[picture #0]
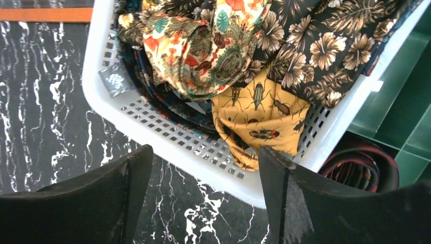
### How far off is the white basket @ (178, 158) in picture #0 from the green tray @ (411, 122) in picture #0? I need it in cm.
21.8 cm

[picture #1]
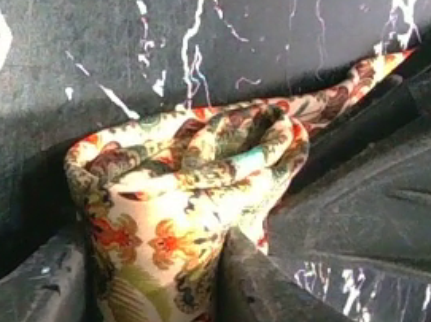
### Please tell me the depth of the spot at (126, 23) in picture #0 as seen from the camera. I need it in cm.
21.9 cm

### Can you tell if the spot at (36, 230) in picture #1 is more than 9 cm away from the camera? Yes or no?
Yes

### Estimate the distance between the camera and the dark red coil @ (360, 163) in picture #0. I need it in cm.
18.3 cm

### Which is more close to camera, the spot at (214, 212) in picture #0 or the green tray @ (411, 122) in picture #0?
The green tray @ (411, 122) in picture #0

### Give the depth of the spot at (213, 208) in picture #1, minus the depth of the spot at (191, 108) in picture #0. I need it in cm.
-13.5 cm

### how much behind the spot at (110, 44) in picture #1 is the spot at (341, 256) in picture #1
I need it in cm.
4.0 cm

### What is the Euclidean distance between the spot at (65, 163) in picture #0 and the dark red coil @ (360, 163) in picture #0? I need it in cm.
51.0 cm

